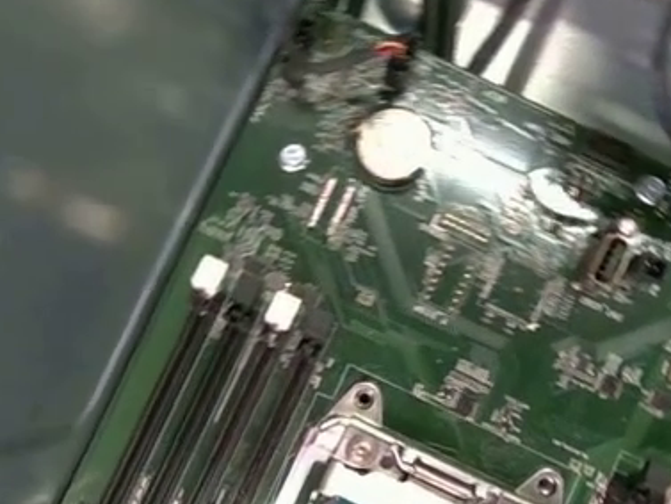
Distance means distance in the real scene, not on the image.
[INFO] the spot at (326, 152) → the spot at (452, 162) length: 3.6 centimeters
[INFO] closer: the spot at (452, 162) or the spot at (121, 56): the spot at (121, 56)
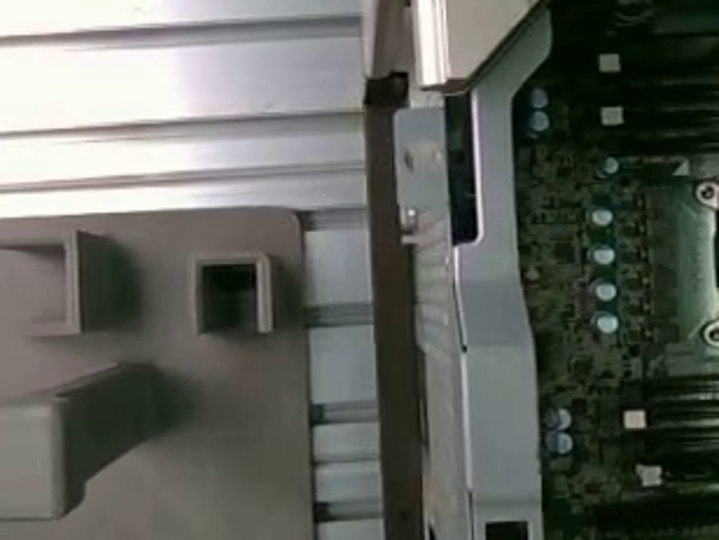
[INFO] the spot at (692, 400) → the spot at (269, 534) length: 17.6 centimeters
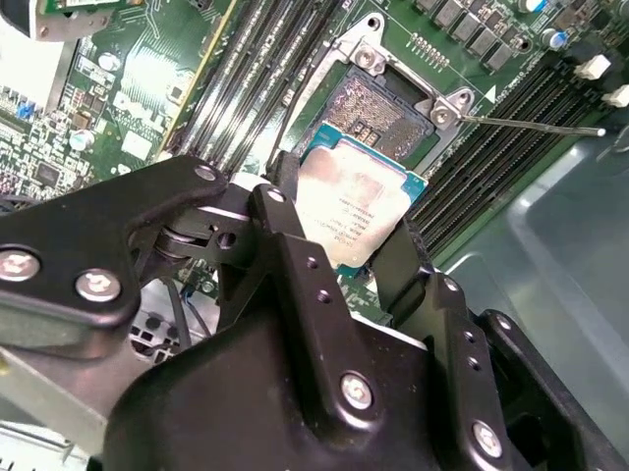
[INFO] the spot at (472, 336) → the spot at (517, 23) length: 14.7 centimeters
